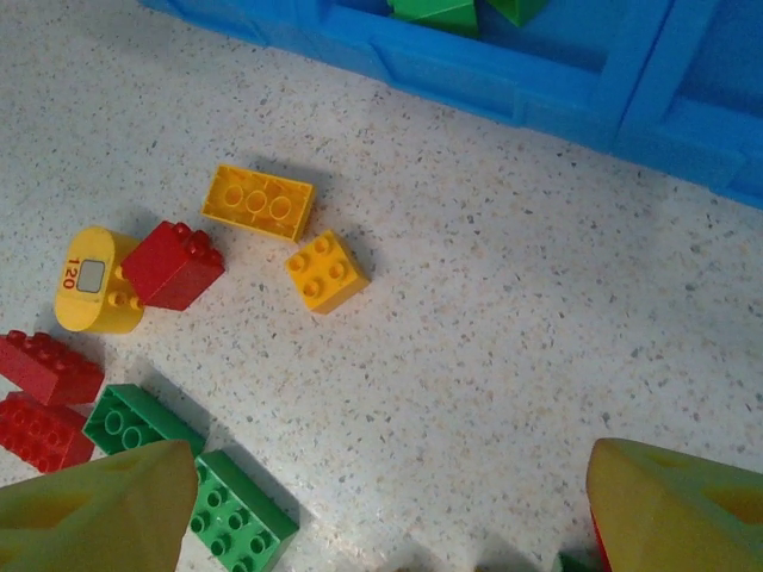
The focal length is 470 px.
(1) Would you say the gripper sits to the left of the red cube located at (175, 262)?
Solution: no
(2) To reach the red cube located at (175, 262), which way would the yellow square brick located at (327, 274) need to slide across the image, right or left?
Solution: left
(3) Which direction, right or left, takes the gripper closer to the green lego located at (242, 527)?
Solution: left
(4) In this photo, would you say the green lego located at (242, 527) is down or up from the yellow square brick located at (327, 274)?
Solution: down
